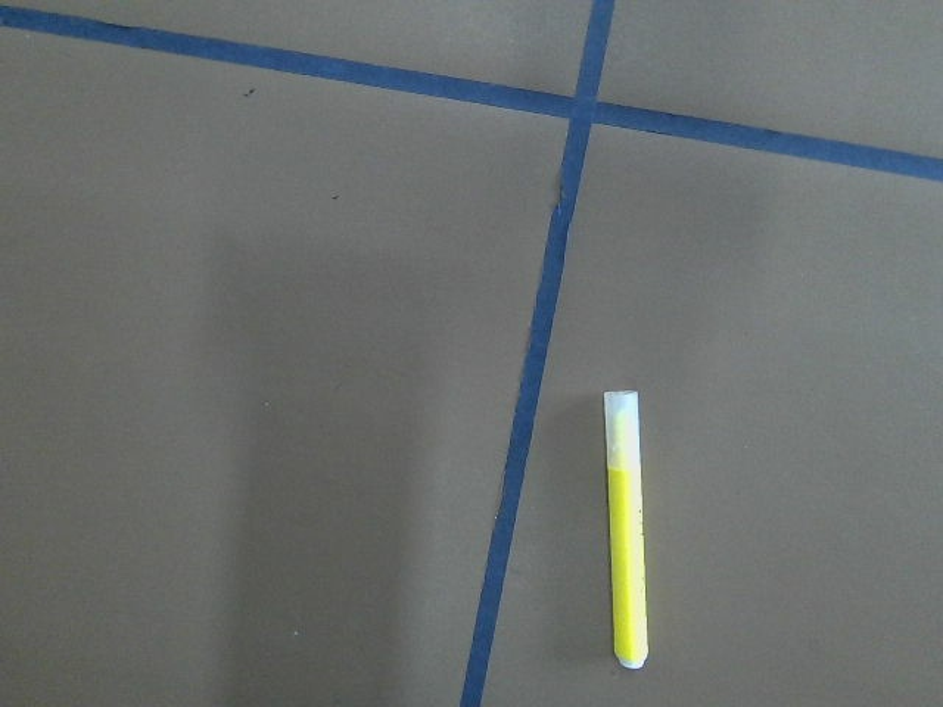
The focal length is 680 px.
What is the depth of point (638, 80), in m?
0.320
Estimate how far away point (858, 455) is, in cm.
32.5
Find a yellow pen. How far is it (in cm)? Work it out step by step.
Location: (624, 445)
Opposite edges: (621, 392), (632, 667)
Size in pixels = √((632 − 621)² + (667 − 392)²) = 275 px
True size ≈ 13.2 cm
Depth = focal length × true size / size in pixels = 680 × 13.2 / 275 = 32.6 cm
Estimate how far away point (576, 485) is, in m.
0.332
